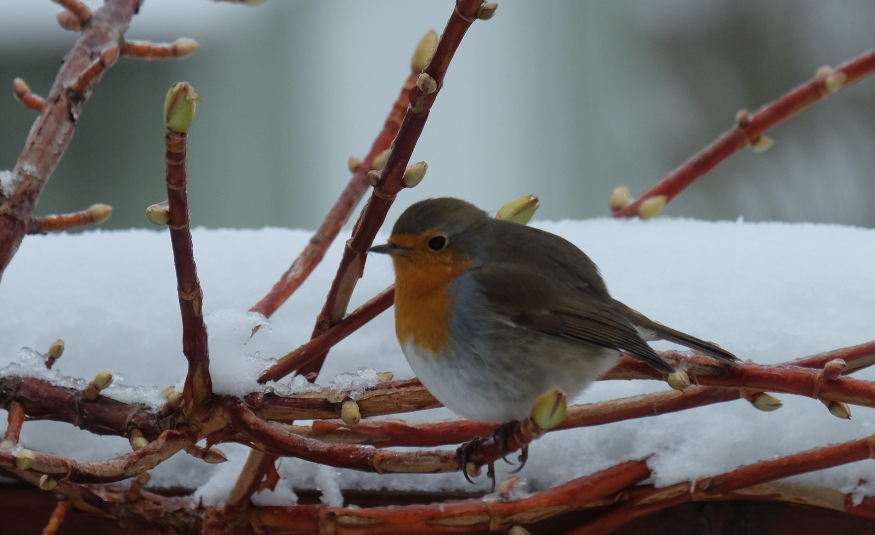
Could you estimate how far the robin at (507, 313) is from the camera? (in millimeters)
445 millimeters

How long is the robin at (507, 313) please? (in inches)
5.8 inches

